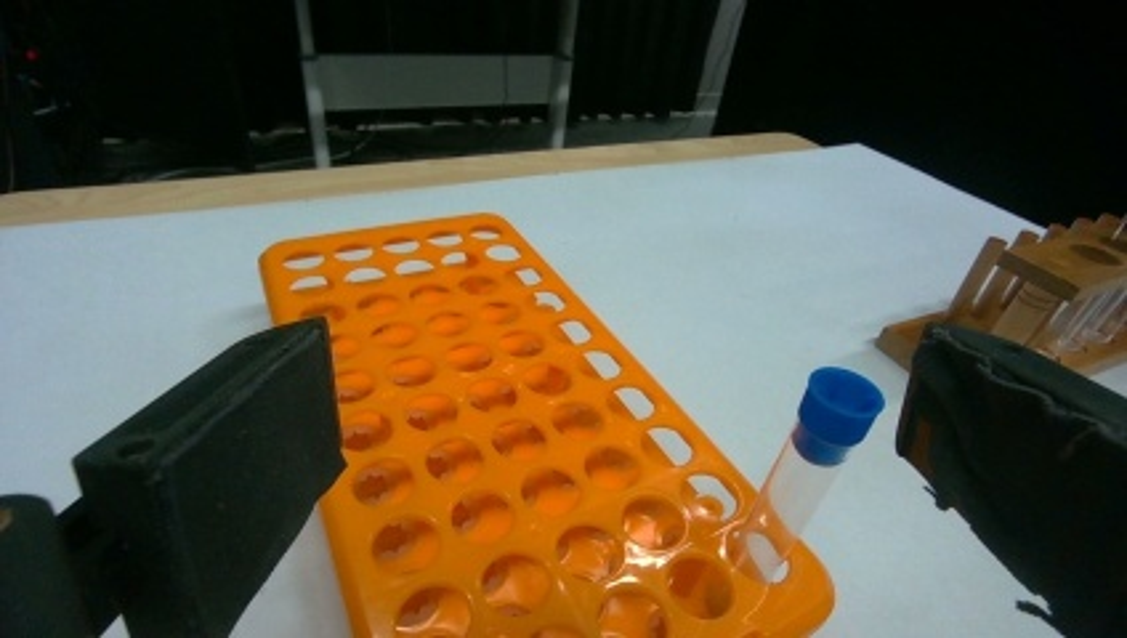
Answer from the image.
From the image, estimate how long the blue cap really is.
2.3 centimeters
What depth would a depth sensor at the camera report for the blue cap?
12.9 centimeters
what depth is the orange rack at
18.1 centimeters
